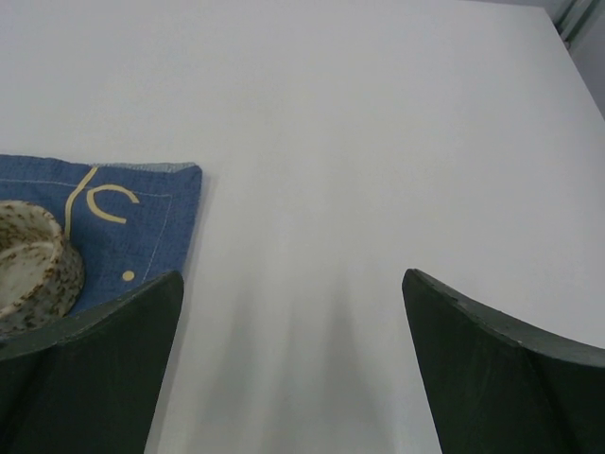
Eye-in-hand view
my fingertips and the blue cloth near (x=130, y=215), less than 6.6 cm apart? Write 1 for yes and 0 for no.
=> 0
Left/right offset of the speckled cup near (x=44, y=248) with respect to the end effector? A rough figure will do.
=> Left by 16 cm.
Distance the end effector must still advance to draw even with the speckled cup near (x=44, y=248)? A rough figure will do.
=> 6 cm.
